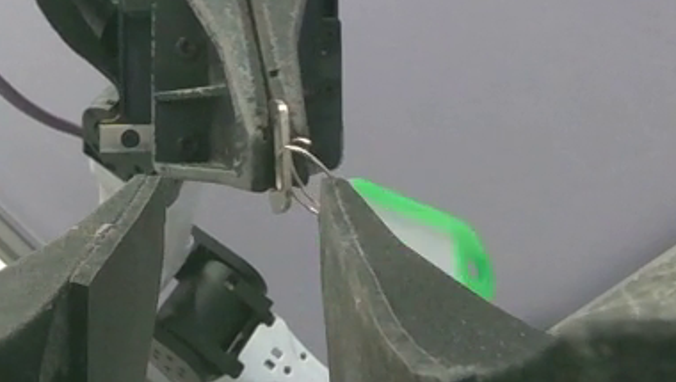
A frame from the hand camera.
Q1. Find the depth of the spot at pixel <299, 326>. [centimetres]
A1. about 91.9 centimetres

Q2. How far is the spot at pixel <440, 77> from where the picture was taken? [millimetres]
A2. about 811 millimetres

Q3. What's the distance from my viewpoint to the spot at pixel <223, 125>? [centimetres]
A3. about 22.3 centimetres

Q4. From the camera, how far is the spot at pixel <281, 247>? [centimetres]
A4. about 87.3 centimetres

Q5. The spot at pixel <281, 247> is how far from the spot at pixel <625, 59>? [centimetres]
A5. about 41.9 centimetres

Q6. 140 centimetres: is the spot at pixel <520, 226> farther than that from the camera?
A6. nope

